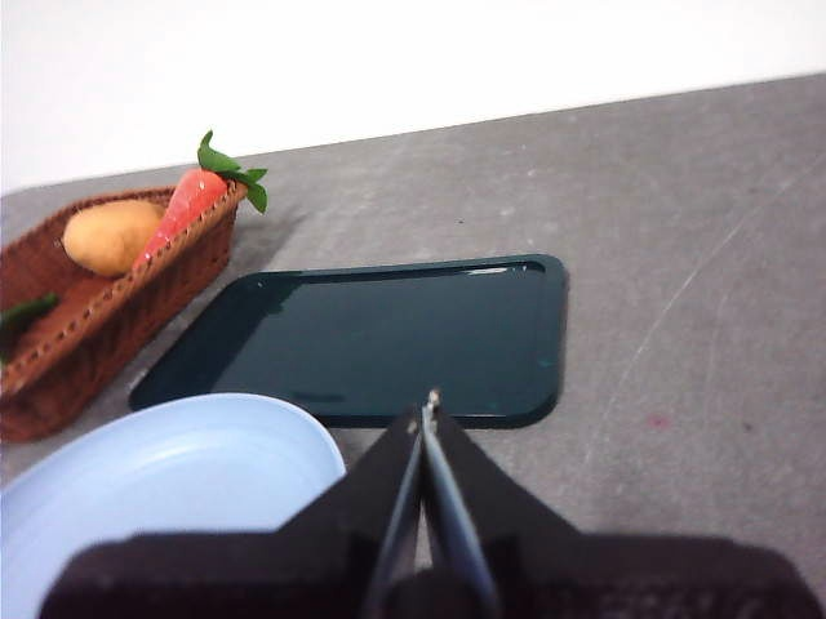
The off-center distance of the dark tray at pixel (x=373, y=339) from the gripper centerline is 3cm left.
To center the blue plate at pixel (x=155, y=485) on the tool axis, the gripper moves 14cm left and 13cm down.
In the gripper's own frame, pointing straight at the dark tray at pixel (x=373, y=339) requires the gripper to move down.
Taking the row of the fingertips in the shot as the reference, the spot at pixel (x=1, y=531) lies below it.
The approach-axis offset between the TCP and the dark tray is 24cm.
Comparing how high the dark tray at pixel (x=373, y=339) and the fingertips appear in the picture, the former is higher.
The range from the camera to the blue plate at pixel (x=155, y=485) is 31cm.
